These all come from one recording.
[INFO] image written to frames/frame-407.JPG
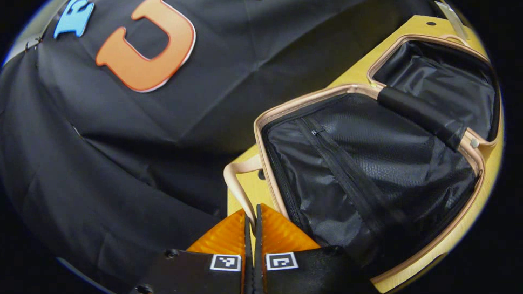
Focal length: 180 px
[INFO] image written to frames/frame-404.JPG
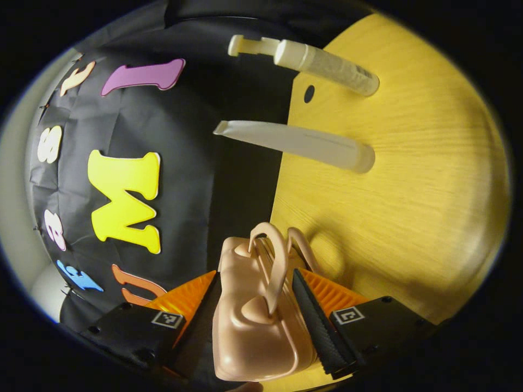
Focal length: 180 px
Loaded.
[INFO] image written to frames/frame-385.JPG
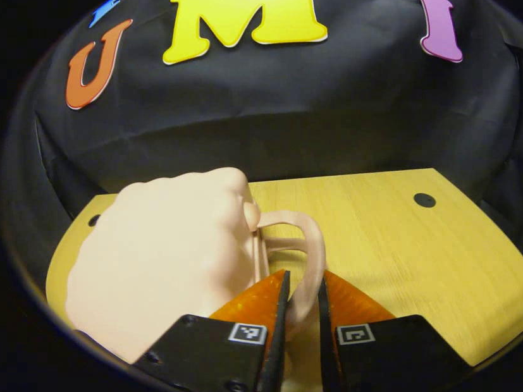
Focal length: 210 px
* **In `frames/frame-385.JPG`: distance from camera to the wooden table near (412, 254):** 0.249 m
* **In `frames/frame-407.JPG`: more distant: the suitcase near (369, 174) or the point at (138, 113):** the point at (138, 113)
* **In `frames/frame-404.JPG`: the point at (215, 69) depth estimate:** 0.382 m
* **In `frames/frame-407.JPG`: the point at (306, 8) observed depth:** 0.282 m
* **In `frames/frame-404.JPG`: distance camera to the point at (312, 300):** 0.087 m
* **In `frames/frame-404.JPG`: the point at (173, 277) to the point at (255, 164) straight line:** 0.509 m
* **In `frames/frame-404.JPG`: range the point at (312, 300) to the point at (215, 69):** 0.619 m
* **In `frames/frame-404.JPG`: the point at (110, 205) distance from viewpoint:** 0.403 m
